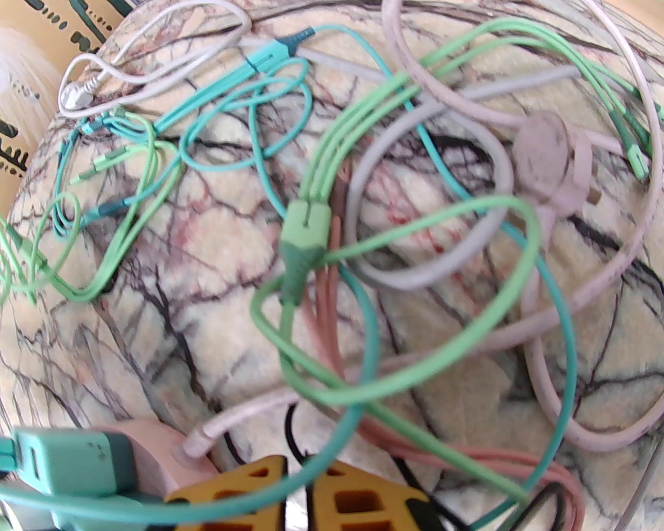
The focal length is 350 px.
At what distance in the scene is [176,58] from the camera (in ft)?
0.737

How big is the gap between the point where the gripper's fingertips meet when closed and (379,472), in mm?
43

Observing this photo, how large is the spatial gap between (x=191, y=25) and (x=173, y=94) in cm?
9.6

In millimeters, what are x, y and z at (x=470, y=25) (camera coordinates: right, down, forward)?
(96, -136, 137)

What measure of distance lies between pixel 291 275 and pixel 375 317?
3.2cm

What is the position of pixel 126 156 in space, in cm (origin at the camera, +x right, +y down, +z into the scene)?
(-11.9, -7.8, 20.9)

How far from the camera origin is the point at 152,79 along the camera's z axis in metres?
0.224

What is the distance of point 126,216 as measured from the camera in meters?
0.193

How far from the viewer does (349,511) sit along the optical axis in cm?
6.5

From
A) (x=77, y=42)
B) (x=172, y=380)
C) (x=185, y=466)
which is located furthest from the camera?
(x=77, y=42)

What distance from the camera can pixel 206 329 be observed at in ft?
0.498

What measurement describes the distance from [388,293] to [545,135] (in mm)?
82

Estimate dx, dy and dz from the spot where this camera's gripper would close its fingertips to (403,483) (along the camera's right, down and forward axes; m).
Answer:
(0.036, 0.030, 0.015)

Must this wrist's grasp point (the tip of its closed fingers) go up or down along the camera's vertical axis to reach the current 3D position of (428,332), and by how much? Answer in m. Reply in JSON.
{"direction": "up", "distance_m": 0.026}

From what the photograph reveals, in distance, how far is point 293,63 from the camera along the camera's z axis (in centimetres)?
17.0

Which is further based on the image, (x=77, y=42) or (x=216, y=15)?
(x=77, y=42)

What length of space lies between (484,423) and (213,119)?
7.88 inches

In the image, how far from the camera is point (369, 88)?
0.150m

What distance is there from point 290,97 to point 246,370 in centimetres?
13.6

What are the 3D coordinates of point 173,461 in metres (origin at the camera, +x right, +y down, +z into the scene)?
(-0.052, 0.079, 0.119)

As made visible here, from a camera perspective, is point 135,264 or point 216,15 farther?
point 216,15

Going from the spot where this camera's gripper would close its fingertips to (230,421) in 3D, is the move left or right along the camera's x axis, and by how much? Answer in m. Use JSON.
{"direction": "left", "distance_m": 0.031}

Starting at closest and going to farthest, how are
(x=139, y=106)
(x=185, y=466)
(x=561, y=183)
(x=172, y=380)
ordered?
1. (x=561, y=183)
2. (x=185, y=466)
3. (x=172, y=380)
4. (x=139, y=106)

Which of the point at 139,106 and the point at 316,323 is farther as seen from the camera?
the point at 139,106

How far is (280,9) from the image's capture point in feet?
0.641

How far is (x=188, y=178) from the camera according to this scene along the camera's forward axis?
179 mm

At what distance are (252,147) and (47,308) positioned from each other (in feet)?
0.665
